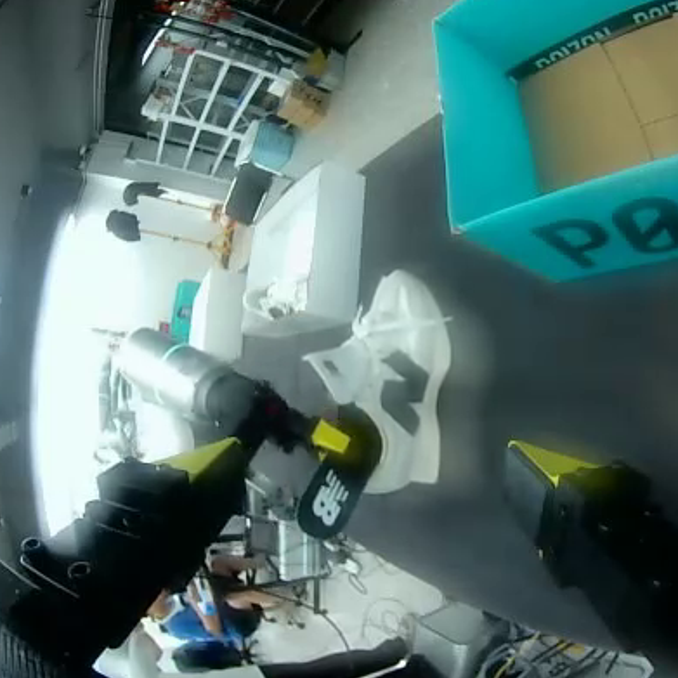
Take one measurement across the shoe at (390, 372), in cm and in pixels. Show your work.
Physical size ≈ 23.0 cm
Edge pixels: (363, 314), (438, 476)
Size in pixels = √((438 − 363)² + (476 − 314)²) = 179 px
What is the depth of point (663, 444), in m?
0.23
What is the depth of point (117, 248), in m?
3.71
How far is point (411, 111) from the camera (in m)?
1.92
